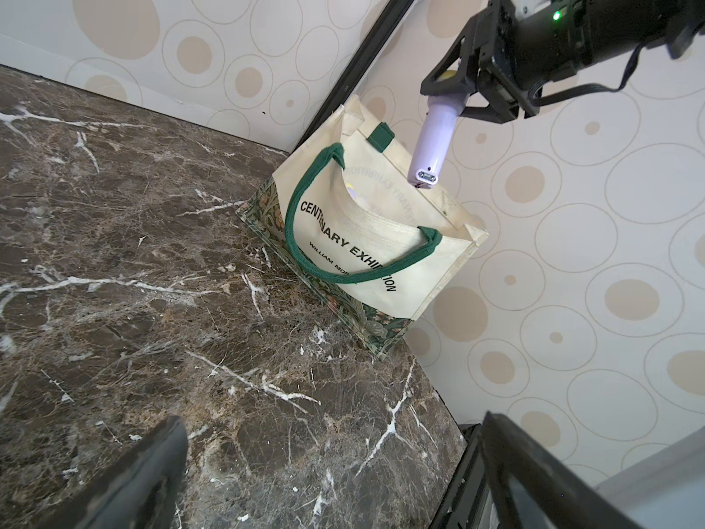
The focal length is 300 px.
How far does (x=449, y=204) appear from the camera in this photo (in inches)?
20.03

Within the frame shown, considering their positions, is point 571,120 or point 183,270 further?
point 571,120

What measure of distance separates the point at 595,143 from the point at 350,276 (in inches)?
17.01

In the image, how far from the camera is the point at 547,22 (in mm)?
258

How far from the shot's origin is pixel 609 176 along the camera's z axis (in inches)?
18.74

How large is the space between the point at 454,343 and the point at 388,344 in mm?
189

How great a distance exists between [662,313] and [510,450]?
54.6 centimetres

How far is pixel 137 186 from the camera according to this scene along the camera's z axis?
0.375m

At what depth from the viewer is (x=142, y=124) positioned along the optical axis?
446mm

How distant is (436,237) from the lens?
352 mm

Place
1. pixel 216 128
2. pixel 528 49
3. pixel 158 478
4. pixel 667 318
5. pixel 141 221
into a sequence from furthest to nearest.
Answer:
pixel 216 128 → pixel 667 318 → pixel 141 221 → pixel 528 49 → pixel 158 478

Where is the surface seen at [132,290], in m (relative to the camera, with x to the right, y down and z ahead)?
(-0.232, 0.026, 0.296)

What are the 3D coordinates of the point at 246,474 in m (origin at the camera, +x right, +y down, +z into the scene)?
(-0.101, 0.185, 0.273)

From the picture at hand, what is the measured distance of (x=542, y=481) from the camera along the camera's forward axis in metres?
0.073

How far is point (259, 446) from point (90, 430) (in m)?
0.144

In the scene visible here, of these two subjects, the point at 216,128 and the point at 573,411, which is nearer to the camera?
the point at 573,411

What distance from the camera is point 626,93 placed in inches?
18.09

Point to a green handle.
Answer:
[299, 191]
